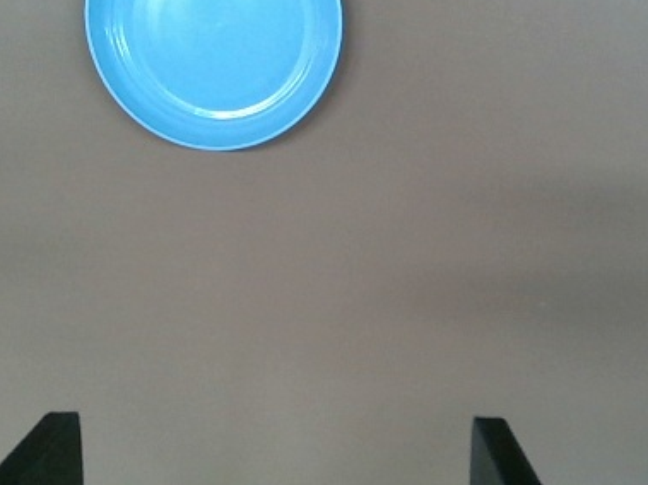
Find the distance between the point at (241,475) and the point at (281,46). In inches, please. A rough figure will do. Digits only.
16
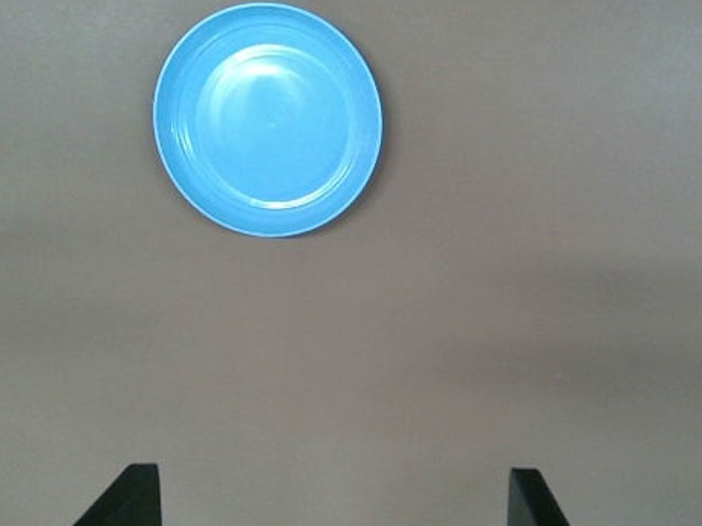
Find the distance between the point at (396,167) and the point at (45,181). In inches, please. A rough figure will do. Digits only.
13
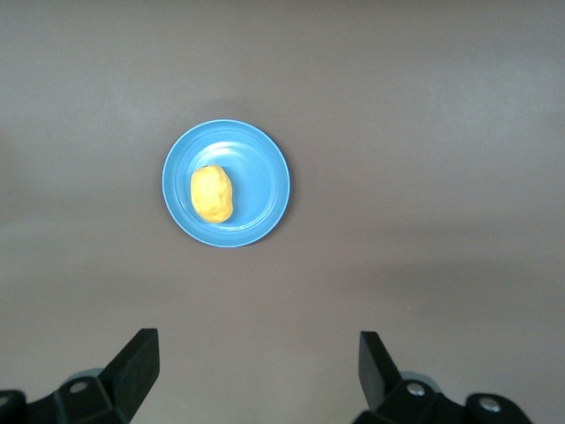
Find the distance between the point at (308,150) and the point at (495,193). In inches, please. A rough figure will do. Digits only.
12
